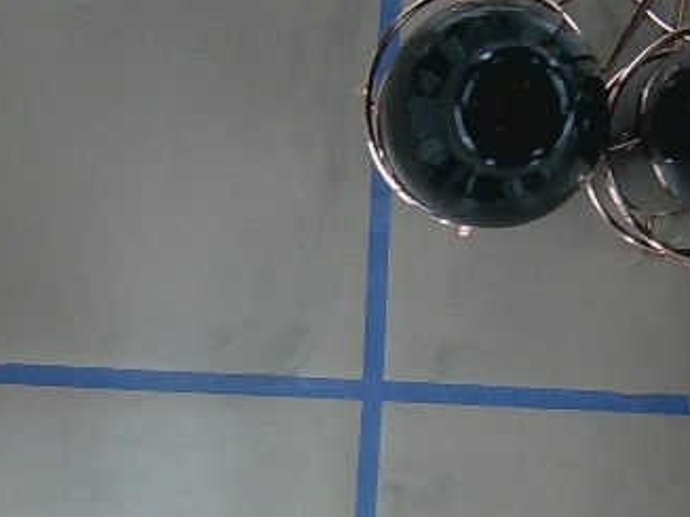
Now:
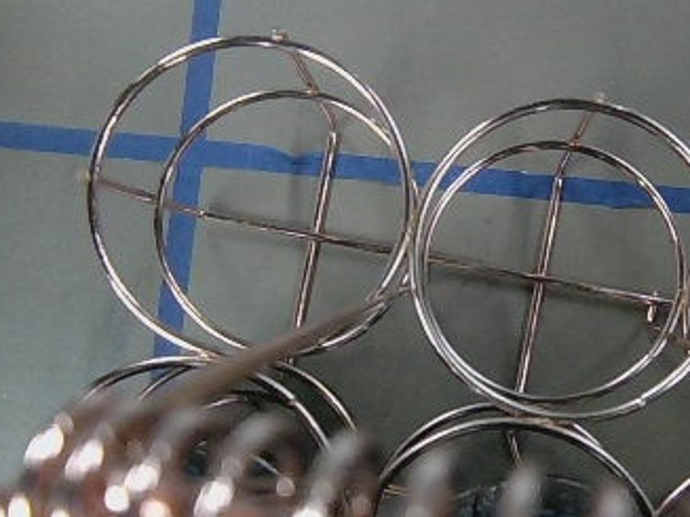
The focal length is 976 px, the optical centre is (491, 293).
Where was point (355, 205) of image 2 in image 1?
out of view
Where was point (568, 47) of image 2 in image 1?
out of view
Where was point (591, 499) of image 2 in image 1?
out of view
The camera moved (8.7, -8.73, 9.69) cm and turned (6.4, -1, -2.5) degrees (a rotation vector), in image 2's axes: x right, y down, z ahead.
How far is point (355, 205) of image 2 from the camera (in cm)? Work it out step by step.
In image 1: out of view, so can't triangulate
Depth by eye: about 36.9 cm
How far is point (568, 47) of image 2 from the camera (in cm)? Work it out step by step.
In image 1: out of view, so can't triangulate
Depth by eye: about 37.3 cm
